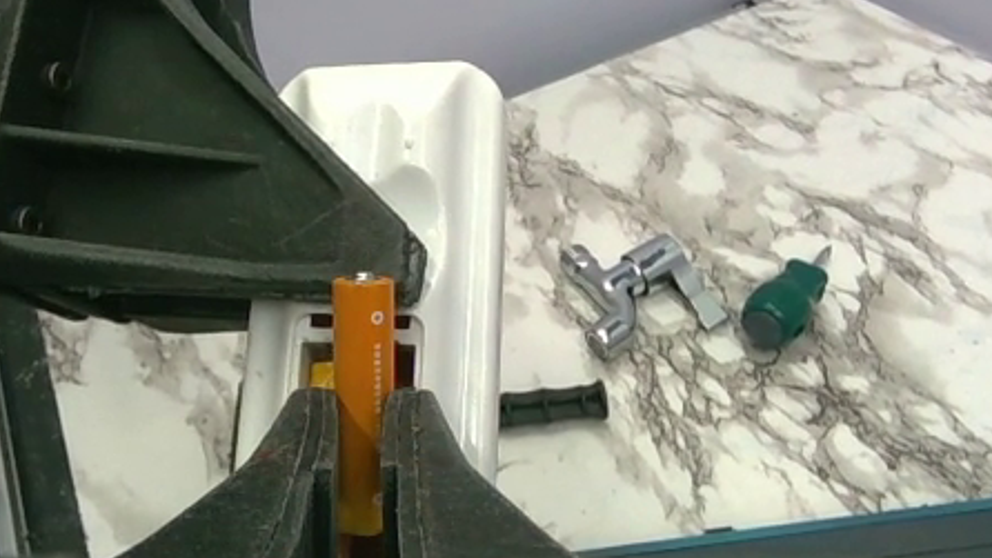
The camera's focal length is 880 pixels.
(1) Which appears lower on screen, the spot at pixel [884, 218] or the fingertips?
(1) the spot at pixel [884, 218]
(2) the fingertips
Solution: (2)
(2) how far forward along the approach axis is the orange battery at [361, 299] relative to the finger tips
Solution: 8 millimetres
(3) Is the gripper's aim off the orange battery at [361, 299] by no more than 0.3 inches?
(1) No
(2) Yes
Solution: (1)
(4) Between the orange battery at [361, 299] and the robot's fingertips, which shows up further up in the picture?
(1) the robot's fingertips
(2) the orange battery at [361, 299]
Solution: (2)
